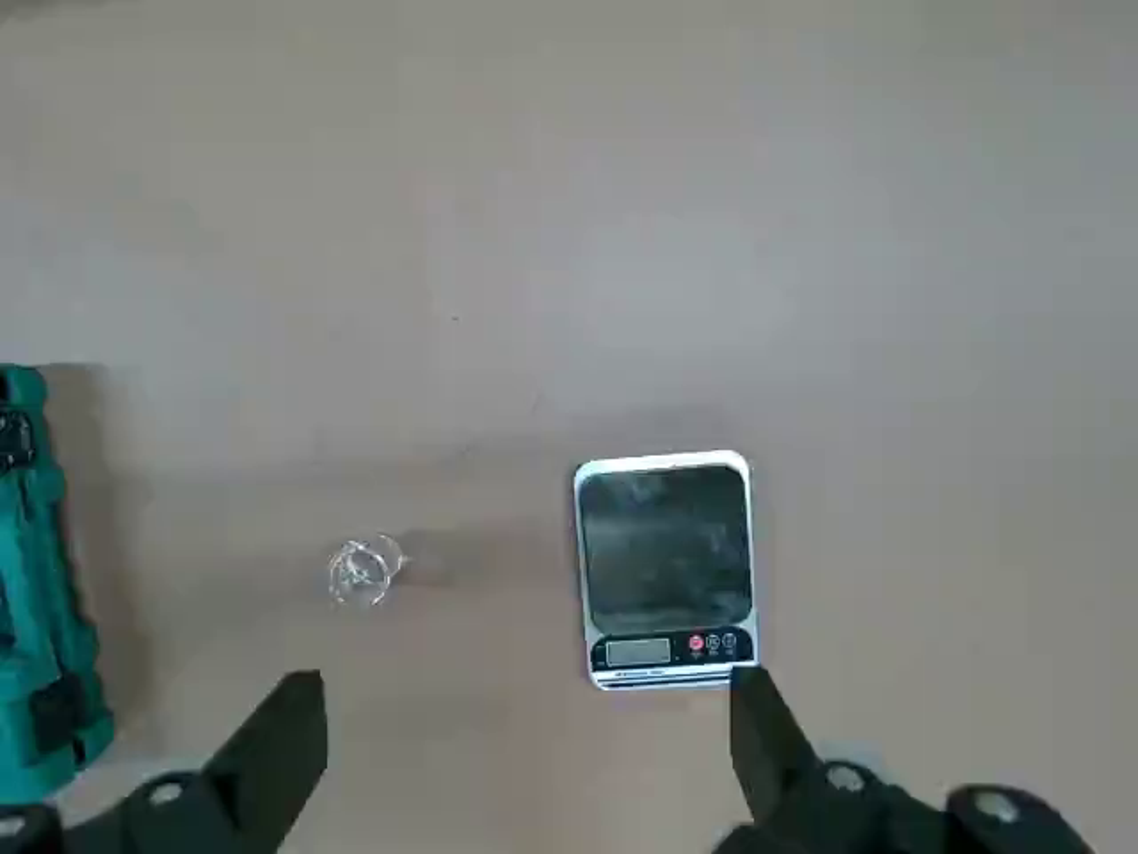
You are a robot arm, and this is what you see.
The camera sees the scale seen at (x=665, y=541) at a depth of 58 cm.
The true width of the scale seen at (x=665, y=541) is 15 cm.
